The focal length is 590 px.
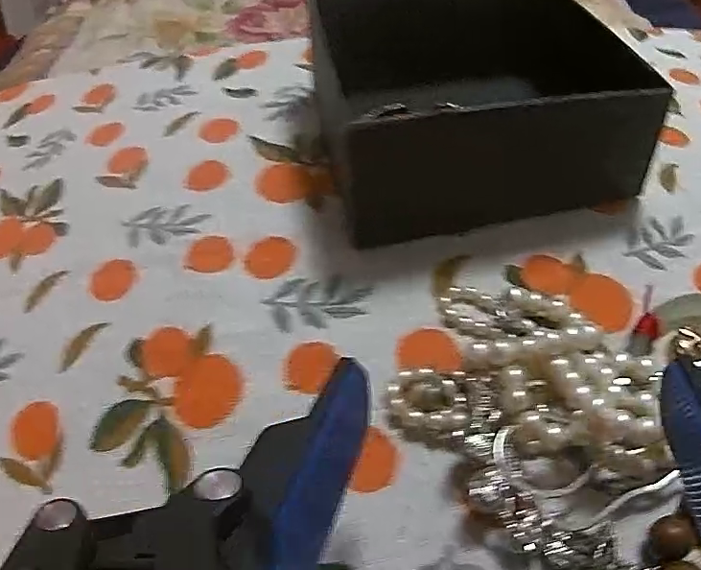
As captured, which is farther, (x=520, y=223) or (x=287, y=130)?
(x=287, y=130)

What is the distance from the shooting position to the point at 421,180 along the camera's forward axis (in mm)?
204

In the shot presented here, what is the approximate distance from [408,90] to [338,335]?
0.159 meters

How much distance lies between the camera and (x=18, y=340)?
0.206 m

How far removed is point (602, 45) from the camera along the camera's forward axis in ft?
0.761

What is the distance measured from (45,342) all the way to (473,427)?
0.159m

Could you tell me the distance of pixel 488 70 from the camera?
1.000 feet

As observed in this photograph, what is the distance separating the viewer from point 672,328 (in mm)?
188

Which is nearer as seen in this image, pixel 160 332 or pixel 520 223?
pixel 160 332

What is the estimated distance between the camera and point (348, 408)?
0.110m

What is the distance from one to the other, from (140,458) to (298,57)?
251mm

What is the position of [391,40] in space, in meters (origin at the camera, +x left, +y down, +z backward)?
(-0.017, -0.125, -0.287)

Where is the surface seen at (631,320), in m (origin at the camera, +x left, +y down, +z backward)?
(-0.099, 0.014, -0.193)

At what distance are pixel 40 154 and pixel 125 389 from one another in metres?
0.168

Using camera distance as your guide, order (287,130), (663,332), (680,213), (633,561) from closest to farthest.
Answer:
(633,561)
(663,332)
(680,213)
(287,130)

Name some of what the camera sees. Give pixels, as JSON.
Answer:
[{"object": "tangled white pearl strands", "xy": [564, 381]}]

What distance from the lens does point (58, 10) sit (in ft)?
3.537

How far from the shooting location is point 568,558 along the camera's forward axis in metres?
0.139
